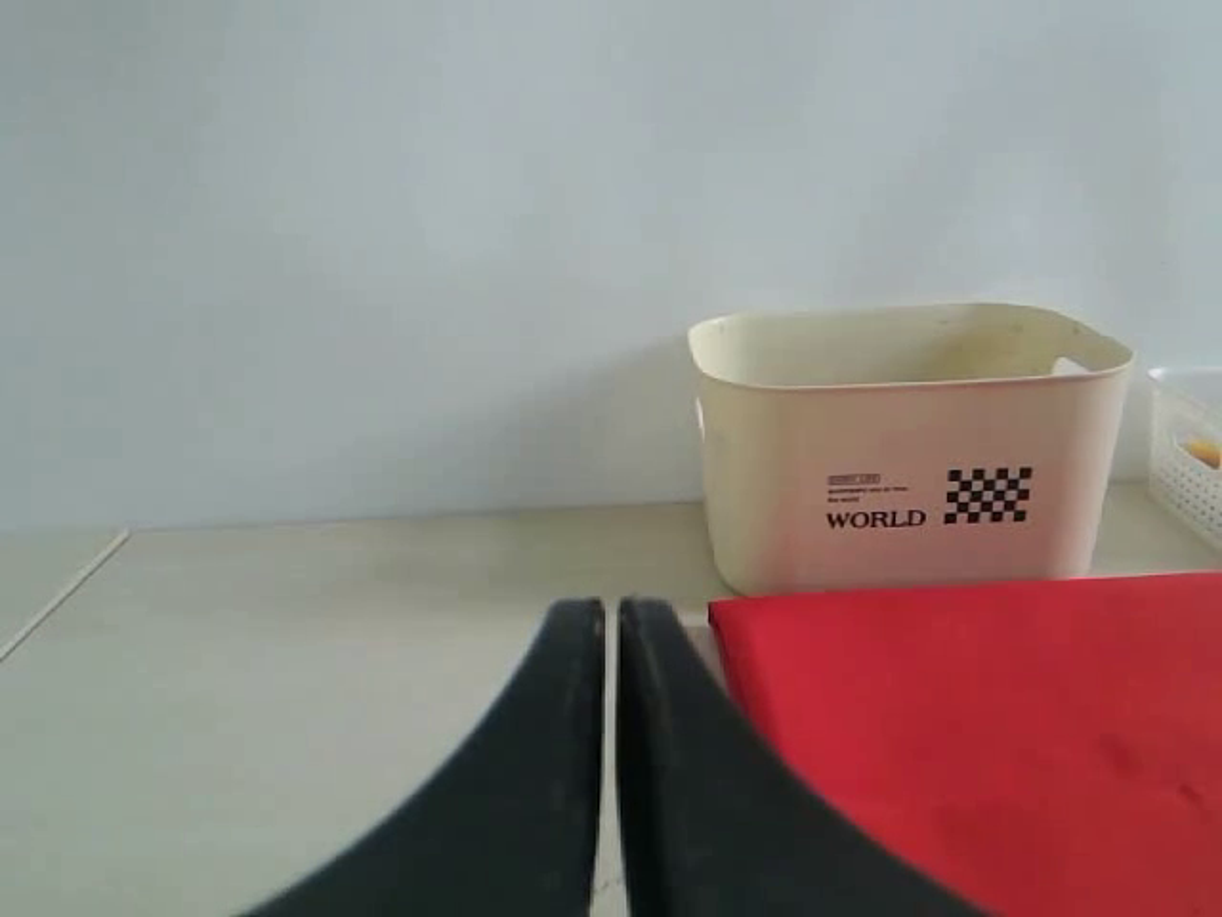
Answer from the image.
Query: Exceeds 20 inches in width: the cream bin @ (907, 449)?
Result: no
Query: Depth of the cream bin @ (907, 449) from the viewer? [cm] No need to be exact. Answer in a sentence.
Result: The depth of the cream bin @ (907, 449) is 53 centimeters.
